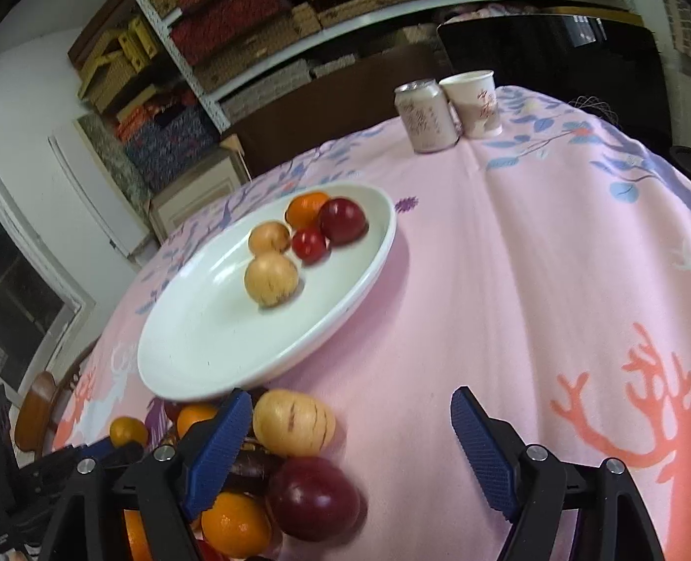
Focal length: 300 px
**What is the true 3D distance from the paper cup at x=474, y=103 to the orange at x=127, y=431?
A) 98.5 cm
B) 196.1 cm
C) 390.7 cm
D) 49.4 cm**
D)

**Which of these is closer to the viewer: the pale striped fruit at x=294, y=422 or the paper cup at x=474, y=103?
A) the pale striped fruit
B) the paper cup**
A)

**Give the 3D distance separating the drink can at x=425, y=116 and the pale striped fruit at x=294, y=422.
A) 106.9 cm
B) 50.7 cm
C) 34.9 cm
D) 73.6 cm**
C)

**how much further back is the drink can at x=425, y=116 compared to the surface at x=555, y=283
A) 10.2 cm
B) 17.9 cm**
B)

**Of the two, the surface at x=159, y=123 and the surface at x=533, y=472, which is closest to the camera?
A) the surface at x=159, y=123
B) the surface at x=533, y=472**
B)

